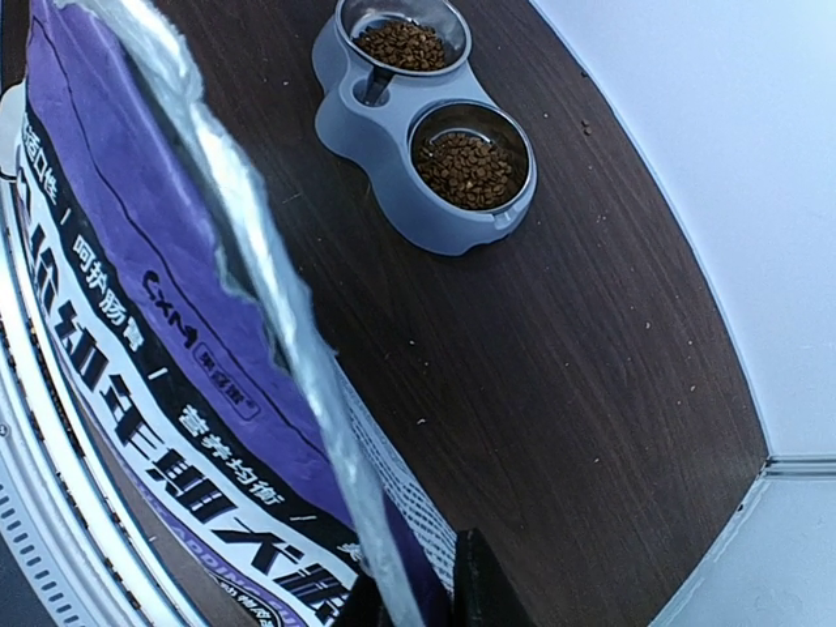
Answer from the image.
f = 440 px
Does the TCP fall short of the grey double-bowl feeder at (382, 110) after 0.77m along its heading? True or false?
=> false
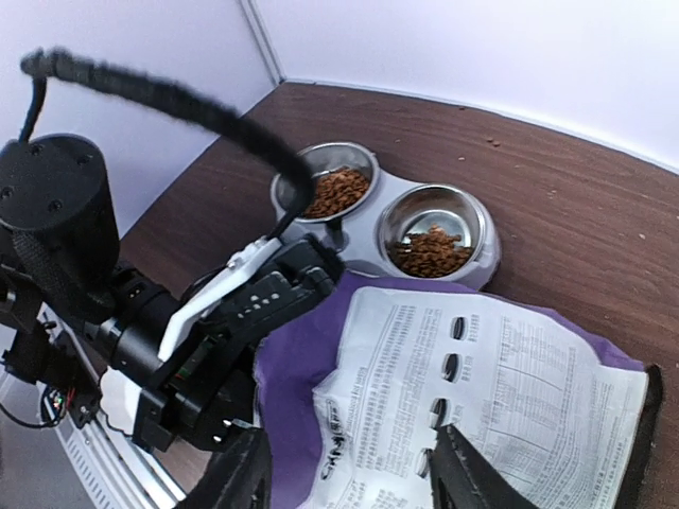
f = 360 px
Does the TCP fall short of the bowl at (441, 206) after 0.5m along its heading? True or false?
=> false
